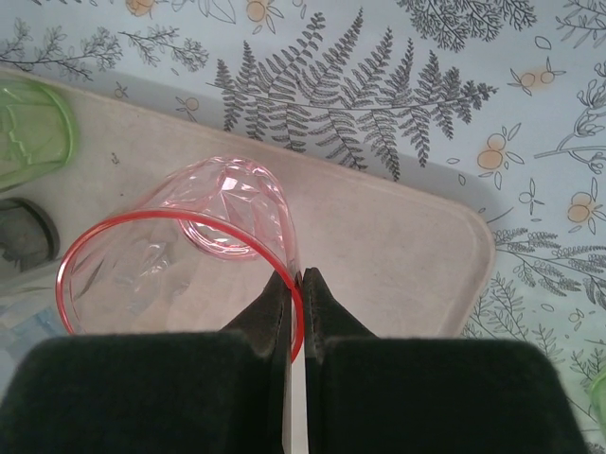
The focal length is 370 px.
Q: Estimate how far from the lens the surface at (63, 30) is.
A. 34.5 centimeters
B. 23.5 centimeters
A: B. 23.5 centimeters
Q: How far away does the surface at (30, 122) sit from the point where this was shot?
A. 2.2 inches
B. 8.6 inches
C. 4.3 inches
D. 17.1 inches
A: B. 8.6 inches
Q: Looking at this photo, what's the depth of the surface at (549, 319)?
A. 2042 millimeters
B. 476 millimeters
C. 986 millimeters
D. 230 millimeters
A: D. 230 millimeters
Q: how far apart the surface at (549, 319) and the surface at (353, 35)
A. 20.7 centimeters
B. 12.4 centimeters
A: A. 20.7 centimeters
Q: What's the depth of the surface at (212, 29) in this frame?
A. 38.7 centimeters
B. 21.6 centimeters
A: B. 21.6 centimeters
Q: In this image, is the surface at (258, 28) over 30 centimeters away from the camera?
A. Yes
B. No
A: B. No
